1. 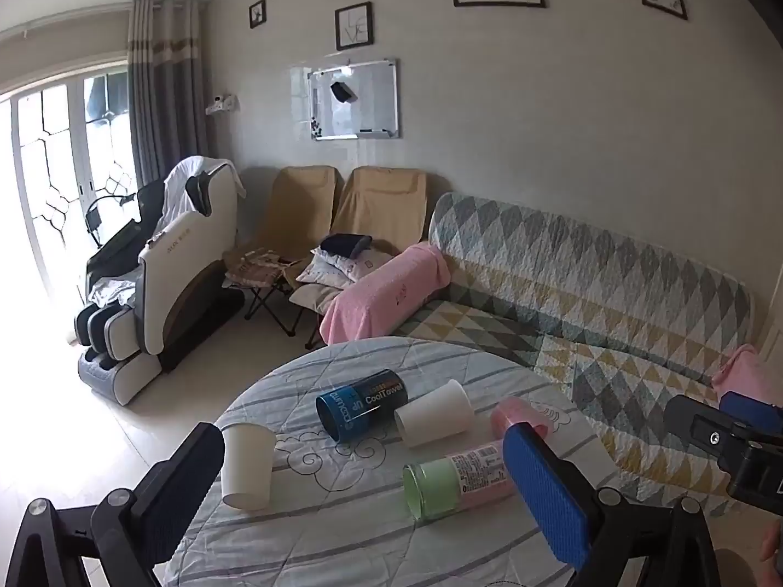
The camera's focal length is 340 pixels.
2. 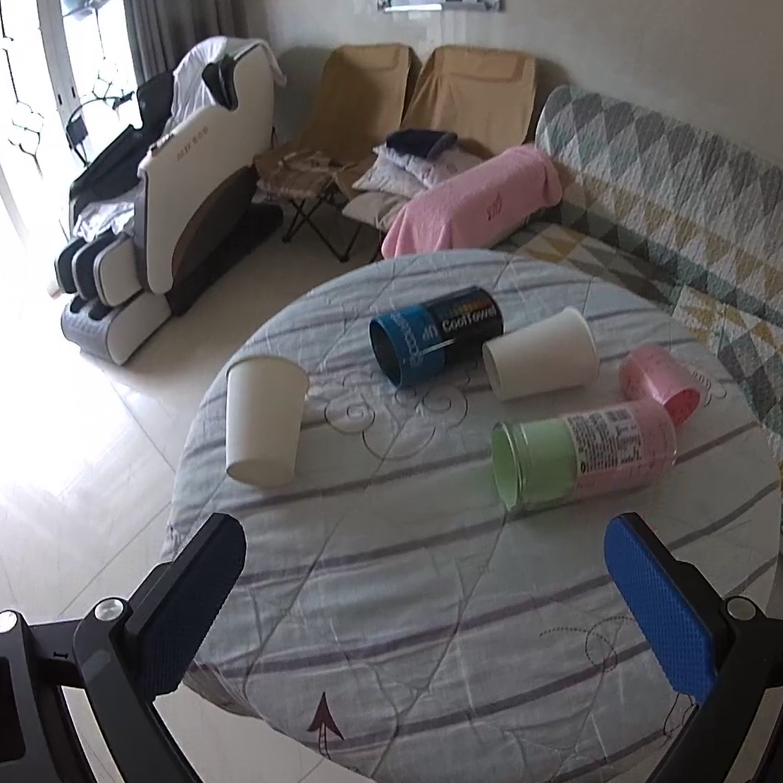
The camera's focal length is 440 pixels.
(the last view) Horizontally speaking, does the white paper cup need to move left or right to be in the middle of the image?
Right.
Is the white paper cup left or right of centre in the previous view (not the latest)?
Left.
